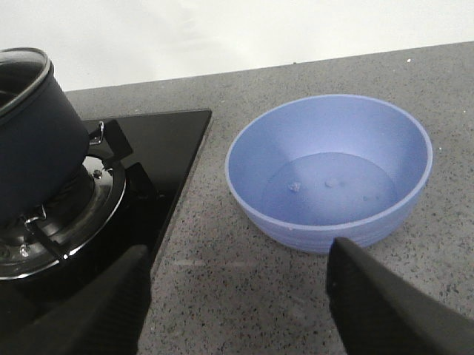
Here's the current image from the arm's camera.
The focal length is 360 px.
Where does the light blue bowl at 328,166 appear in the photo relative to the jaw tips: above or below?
In the photo, the light blue bowl at 328,166 is above the jaw tips.
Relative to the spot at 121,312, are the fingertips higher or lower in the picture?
The fingertips are higher in the picture.
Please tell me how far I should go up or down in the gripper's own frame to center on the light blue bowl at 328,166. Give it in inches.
You'd move 1.7 inches down.
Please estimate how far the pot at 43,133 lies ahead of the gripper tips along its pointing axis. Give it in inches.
About 7.8 inches, forward only.
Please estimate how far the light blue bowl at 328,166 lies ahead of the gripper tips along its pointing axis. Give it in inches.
About 8.3 inches, forward only.
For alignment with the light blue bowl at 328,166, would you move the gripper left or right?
For the light blue bowl at 328,166, it's right.
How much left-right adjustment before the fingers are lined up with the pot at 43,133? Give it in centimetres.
Approximately 16.0 centimetres to the left.
